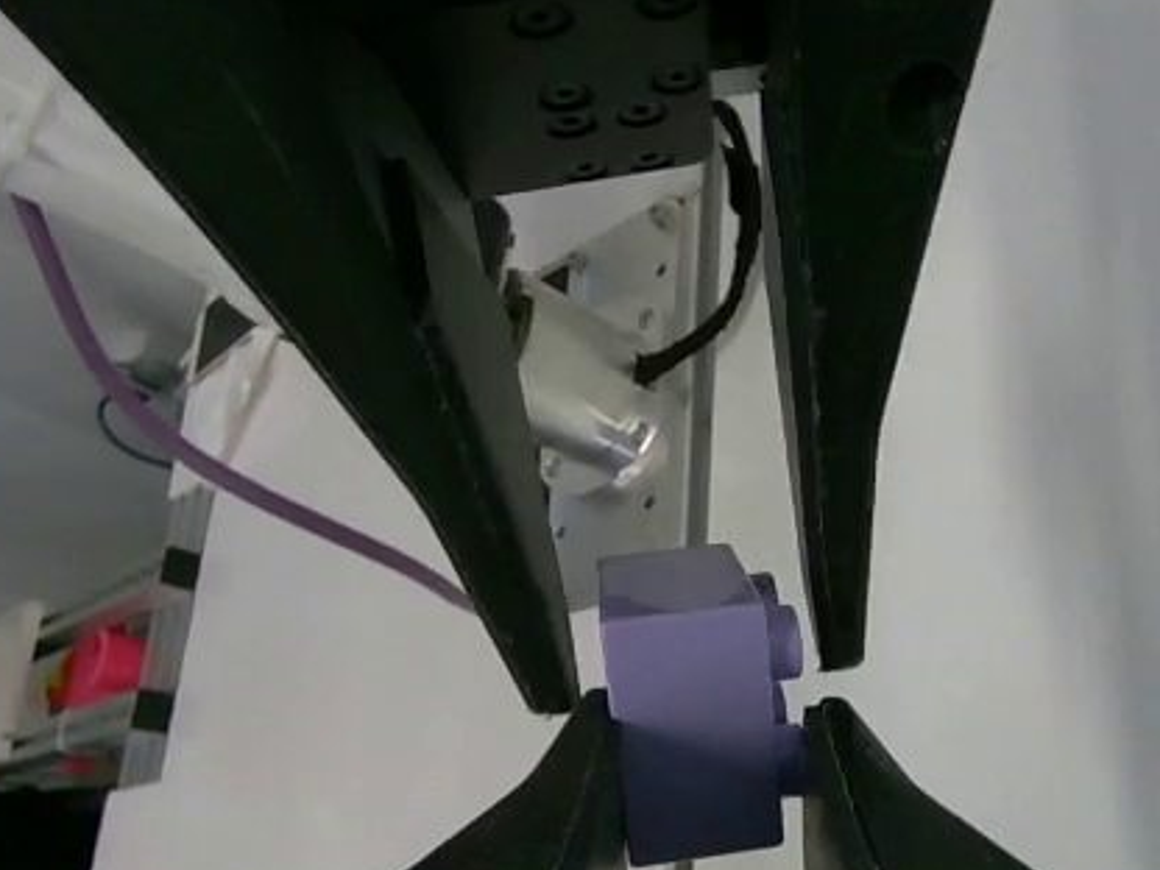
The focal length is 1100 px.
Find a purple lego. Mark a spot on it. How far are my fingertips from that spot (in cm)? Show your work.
Where the fingertips would meet: at (719, 722), depth ≈ 14.9 cm
Purple lego: at (698, 634), depth ≈ 13.0 cm
Ahead = object depth - fingertip depth = 13.0 - 14.9 = -1.9 cm
Right of the fingertips ≈ -0.2 cm
Down from the fingertips ≈ -1.3 cm
Straight-line distance = sqrt(ahead^2 + right^2 + down^2) = sqrt((-1.9)^2 + (-0.2)^2 + (-1.3)^2) = 2.3 cm
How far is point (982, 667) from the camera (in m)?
0.360
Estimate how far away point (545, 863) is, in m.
0.089
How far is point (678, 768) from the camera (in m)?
0.133
